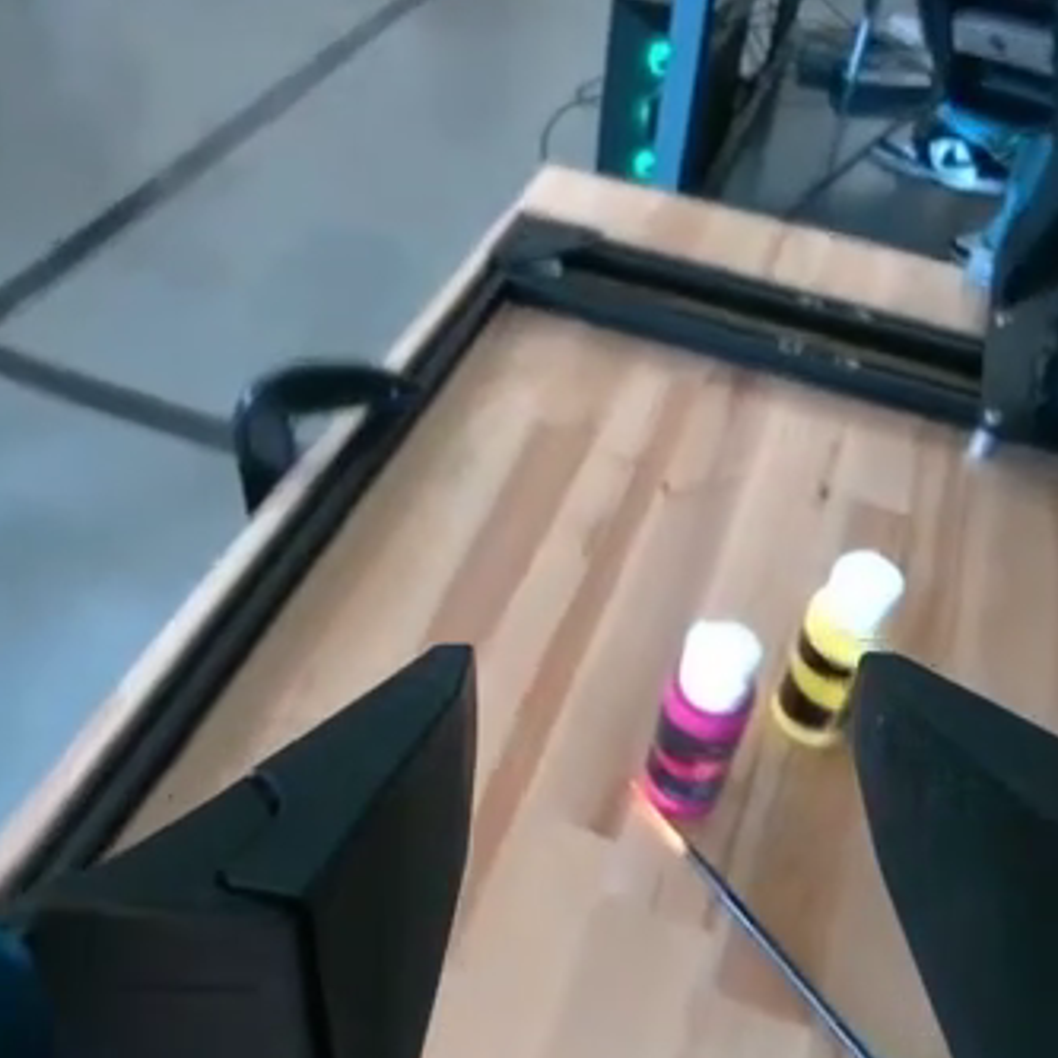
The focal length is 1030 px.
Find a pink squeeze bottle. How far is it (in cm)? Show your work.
Location: (706, 719)
Endpoints: (661, 707), (742, 734)
Span in pixels = √((742 − 661)² + (734 − 707)²) = 85 px
Real span ≈ 3.2 cm
Depth = focal length × real span ÷ span in pixels = 1030 × 3.2 ÷ 85 = 38.8 cm
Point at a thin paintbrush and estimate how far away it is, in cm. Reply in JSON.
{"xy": [783, 957], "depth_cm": 39.1}
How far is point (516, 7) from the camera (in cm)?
325.2
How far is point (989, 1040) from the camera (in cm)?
7.9
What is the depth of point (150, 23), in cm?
293.2
